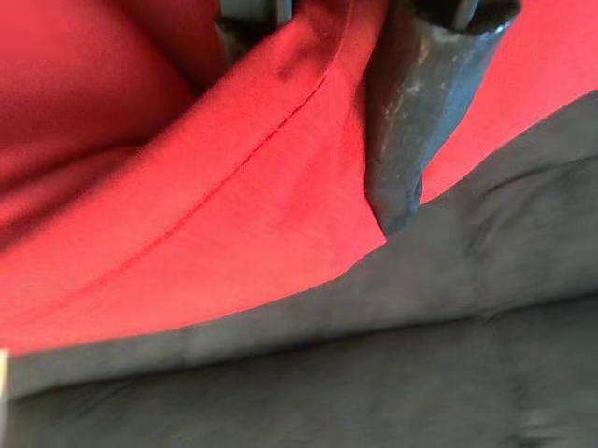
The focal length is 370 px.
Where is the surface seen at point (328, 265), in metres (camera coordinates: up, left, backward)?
(-0.008, -0.006, -0.080)

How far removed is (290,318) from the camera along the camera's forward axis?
0.504m

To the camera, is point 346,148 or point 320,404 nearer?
point 346,148

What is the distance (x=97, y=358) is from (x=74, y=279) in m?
0.516

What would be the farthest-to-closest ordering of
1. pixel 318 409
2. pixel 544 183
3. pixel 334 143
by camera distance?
pixel 544 183 → pixel 318 409 → pixel 334 143

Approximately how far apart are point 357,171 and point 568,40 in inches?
2.12

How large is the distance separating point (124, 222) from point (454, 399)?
519 millimetres

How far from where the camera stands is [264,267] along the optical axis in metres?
0.077

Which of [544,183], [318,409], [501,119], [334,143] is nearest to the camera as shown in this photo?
[334,143]

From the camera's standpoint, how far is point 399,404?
0.455 metres

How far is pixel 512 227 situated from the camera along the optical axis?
52.8 cm

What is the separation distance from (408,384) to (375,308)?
0.105 meters

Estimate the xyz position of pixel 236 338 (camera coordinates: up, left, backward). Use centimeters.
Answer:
(-15.0, 8.7, -50.0)

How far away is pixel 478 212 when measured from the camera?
0.541 meters

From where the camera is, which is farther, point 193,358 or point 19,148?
point 193,358

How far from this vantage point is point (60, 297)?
0.220ft

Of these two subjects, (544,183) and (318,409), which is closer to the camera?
(318,409)

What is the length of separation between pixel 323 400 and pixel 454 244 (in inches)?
11.36

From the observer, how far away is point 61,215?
5.9 cm

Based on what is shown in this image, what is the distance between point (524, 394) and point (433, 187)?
493mm

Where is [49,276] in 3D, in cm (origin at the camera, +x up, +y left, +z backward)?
(-0.8, 4.4, -6.3)

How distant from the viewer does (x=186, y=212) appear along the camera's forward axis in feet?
0.202

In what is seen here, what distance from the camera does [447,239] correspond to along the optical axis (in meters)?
0.544
